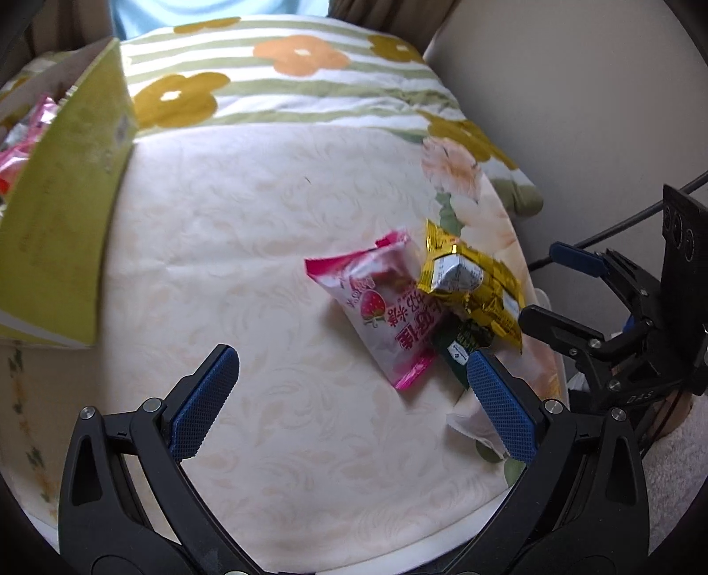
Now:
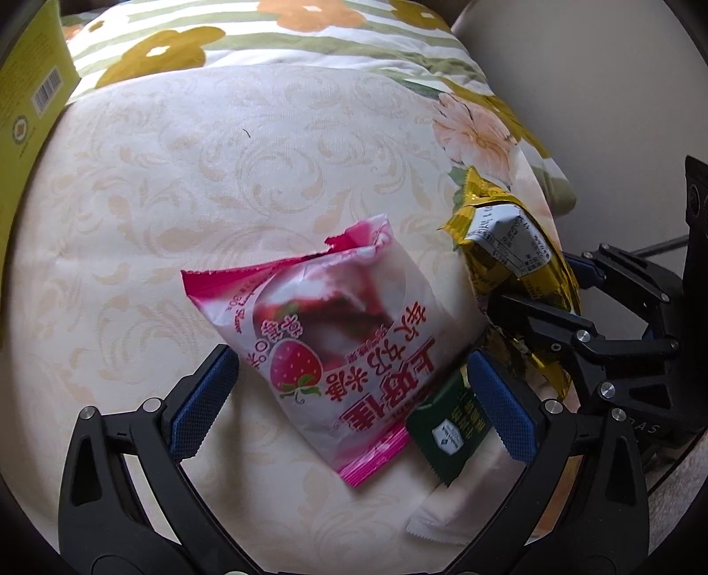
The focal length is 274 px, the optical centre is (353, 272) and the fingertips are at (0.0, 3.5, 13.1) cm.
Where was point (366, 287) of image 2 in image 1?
[401, 264]
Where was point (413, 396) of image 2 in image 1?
[432, 328]
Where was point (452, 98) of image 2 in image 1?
[432, 142]
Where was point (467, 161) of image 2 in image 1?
[446, 187]
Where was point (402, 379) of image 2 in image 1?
[425, 316]
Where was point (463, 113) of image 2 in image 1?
[440, 152]
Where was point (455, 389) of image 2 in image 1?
[456, 323]
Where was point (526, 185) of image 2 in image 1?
[490, 199]
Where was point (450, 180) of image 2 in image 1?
[436, 202]
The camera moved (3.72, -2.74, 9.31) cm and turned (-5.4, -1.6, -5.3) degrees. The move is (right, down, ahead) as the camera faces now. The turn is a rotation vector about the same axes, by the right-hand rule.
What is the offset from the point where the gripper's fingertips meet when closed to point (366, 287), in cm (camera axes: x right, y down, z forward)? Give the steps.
In image 1: (401, 264)
Lens distortion: small
Corrected for the turn = (401, 264) rotated by (5.4, 1.6, 5.3) degrees = (411, 243)
Disparity in x = 411 - 366 = 45 px
Pixels from centre = 411 - 353 = 58 px
Depth = (focal length * move right - pixels from centre * move ahead) / disparity = (274 * 3.72 - 58 * 9.31) / 45 = (1019.28 - 539.98) / 45 = 479.3 / 45 = 10.7 cm
Right of the camera = (x - centre x) * depth / focal length = (366 - 353) * 10.7 / 274 = 0.5 cm
Down from the camera = (y - centre y) * depth / focal length = (287 - 272) * 10.7 / 274 = 0.6 cm
Offset = (right, down, depth) - fingertips = (0.5, 0.6, 10.7) - (0.0, 3.5, 13.1) = (0.5, -2.9, -2.4) cm
Between the fingers? no
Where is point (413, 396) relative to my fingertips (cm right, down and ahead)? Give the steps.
In image 1: (432, 328)
Lens distortion: too large to triangulate
Depth: about 11.6 cm
Right of the camera: about 2.8 cm
Down from the camera: about 5.8 cm
Offset = (right, down, depth) - fingertips = (2.8, 5.8, 11.6) - (0.0, 3.5, 13.1) = (2.8, 2.3, -1.5) cm
Between the fingers? no
